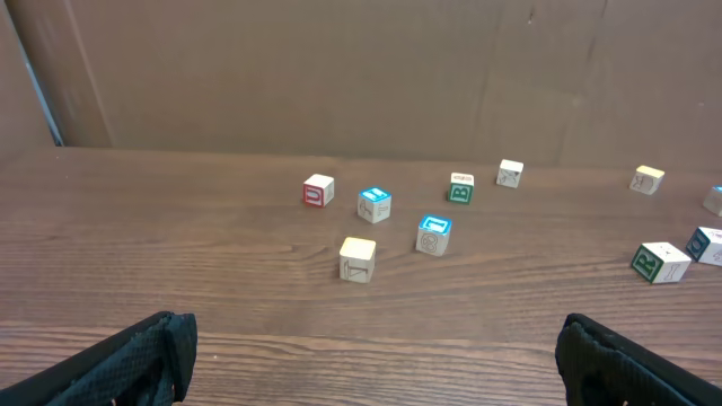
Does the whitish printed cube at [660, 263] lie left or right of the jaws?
right
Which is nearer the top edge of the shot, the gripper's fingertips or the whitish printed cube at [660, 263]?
the whitish printed cube at [660, 263]
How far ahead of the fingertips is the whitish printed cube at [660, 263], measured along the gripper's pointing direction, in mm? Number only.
225
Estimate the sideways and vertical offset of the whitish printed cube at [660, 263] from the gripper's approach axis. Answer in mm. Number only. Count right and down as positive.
[295, 138]
